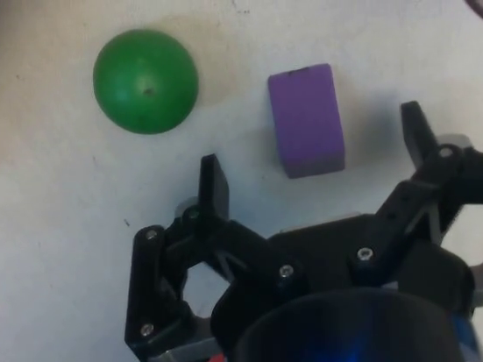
**Question:** For my lab report, what is the width of the block at x=305, y=119?
a) 13 mm b) 29 mm
**Answer:** b) 29 mm

**Question:** What's the end-to-end length of the block at x=305, y=119?
a) 25 mm b) 12 mm c) 51 mm d) 106 mm
**Answer:** c) 51 mm

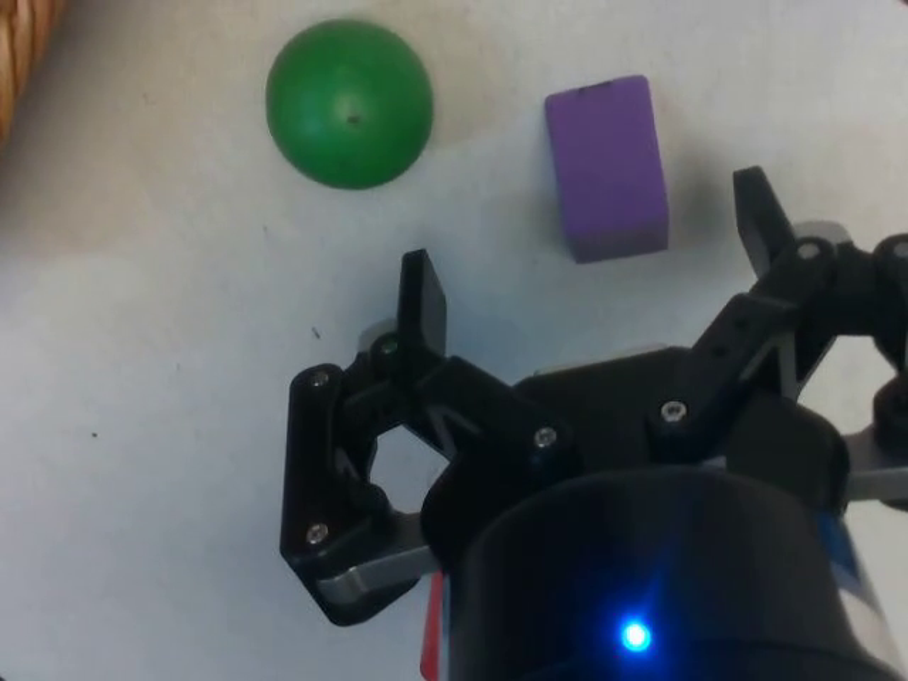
**Question:** For my lab report, what is the width of the purple triangular block at x=609, y=169?
a) 60 mm b) 28 mm c) 129 mm
**Answer:** b) 28 mm

**Question:** What's the end-to-end length of the purple triangular block at x=609, y=169?
a) 52 mm b) 106 mm
**Answer:** a) 52 mm

